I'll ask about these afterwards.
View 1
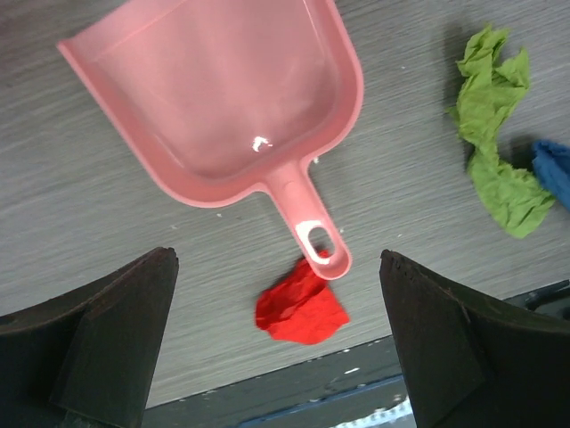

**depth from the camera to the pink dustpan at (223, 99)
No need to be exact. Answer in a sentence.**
The depth is 0.22 metres.

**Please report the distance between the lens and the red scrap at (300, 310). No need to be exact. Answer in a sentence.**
The camera is 0.27 metres from the red scrap at (300, 310).

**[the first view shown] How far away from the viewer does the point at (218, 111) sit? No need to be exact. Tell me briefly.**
Somewhere near 0.22 metres.

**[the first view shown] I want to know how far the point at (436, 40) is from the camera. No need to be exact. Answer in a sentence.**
It's 0.22 metres away.

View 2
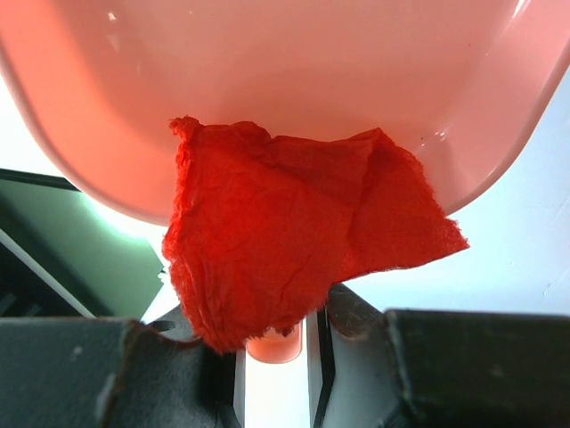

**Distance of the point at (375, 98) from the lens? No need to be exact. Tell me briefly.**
Roughly 0.12 metres from the viewpoint.

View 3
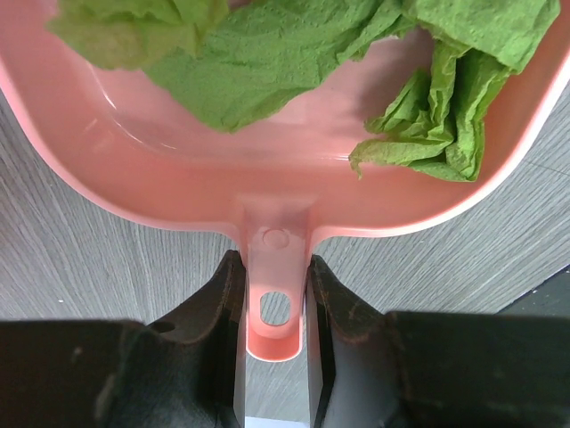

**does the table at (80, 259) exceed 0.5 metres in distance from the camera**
No

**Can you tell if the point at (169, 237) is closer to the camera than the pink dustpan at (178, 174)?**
No

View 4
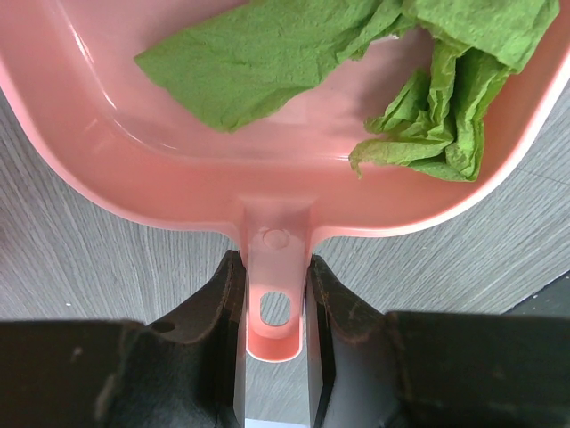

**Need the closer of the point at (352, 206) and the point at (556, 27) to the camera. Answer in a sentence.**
It's the point at (556, 27).

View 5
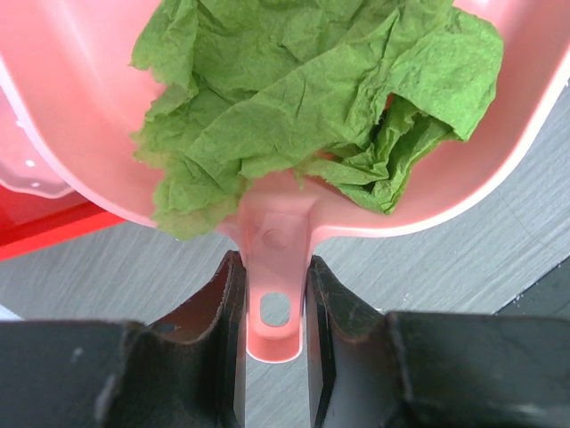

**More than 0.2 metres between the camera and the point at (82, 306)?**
Yes

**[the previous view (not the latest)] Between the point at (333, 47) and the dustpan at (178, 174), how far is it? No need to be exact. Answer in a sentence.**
It's about 0.07 metres.

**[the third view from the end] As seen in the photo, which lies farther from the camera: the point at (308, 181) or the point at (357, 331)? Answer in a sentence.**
I'd go with the point at (308, 181).

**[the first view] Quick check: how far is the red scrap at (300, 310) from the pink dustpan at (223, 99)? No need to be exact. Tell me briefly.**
0.17 metres

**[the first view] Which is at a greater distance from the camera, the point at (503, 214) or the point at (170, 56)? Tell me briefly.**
Probably the point at (503, 214).

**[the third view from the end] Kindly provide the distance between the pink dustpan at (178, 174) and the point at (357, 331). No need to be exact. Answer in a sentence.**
That's roughly 0.09 metres.

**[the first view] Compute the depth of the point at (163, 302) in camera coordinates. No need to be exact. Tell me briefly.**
Roughly 0.14 metres from the viewpoint.

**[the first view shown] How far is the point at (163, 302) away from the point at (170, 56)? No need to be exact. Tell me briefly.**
Somewhere around 0.15 metres.

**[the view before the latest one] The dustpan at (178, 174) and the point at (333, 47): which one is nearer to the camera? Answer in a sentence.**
That's the point at (333, 47).

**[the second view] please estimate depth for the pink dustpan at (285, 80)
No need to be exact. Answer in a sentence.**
It's about 0.12 metres away.

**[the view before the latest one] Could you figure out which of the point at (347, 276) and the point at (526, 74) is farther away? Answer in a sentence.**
The point at (347, 276) is the farther one.

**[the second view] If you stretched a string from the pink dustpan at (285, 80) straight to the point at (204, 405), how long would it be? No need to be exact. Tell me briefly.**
~0.10 metres

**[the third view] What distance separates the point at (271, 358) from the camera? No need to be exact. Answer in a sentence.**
It's about 0.15 metres away.

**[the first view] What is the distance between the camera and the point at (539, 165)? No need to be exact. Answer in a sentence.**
The point at (539, 165) sits about 0.24 metres away.

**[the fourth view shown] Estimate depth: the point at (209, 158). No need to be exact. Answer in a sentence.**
The depth is 0.13 metres.

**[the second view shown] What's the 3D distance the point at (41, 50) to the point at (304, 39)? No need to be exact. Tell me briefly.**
Roughly 0.07 metres.

